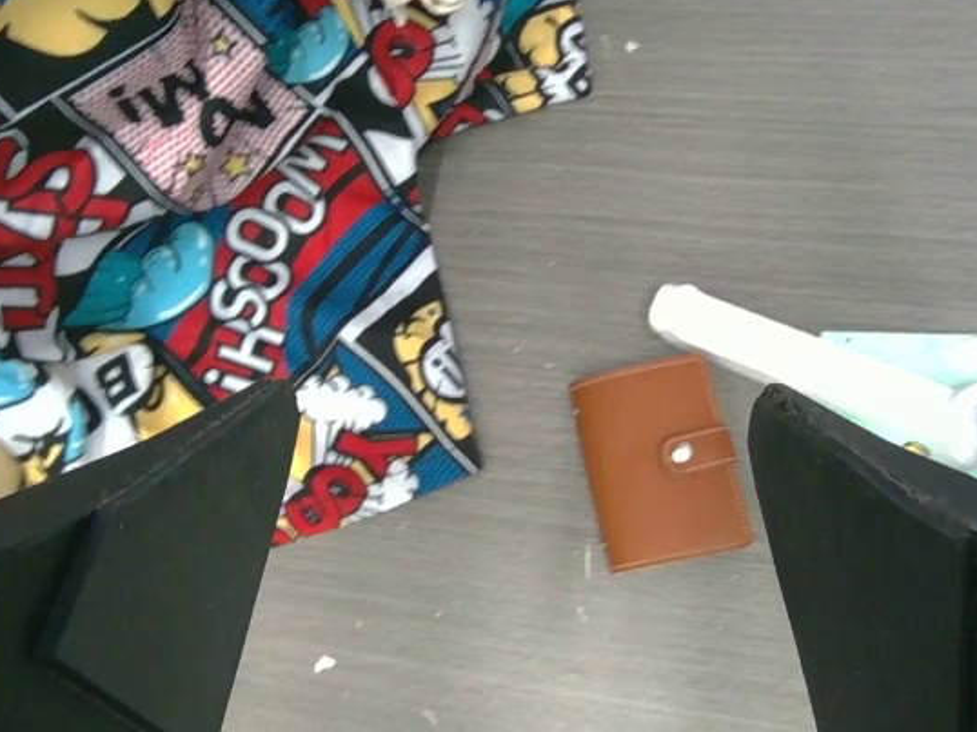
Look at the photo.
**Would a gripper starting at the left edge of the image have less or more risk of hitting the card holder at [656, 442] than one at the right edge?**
less

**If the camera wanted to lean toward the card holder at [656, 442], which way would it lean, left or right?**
right

